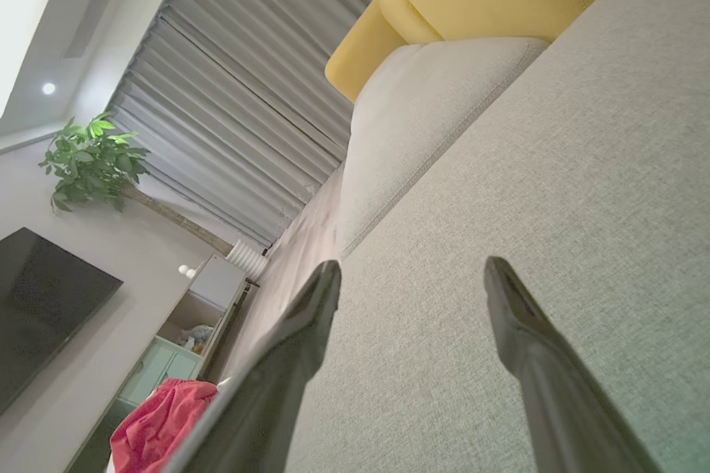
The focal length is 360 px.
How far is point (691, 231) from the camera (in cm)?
15.4
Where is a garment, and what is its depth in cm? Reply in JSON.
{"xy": [157, 422], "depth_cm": 43.8}
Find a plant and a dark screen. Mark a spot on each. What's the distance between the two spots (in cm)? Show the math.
Plant: at (92, 163), depth ≈ 274.5 cm
Dark screen: at (14, 321), depth ≈ 191.3 cm
Difference across the image ≈ 111.6 cm
Depth difference = 274.5 − 191.3 = 83.2 cm
Total distance = √(difference across the image² + depth difference²) = √(111.6² + 83.2²) = 139.2 cm
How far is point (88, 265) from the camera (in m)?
2.48
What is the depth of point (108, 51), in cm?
313.2
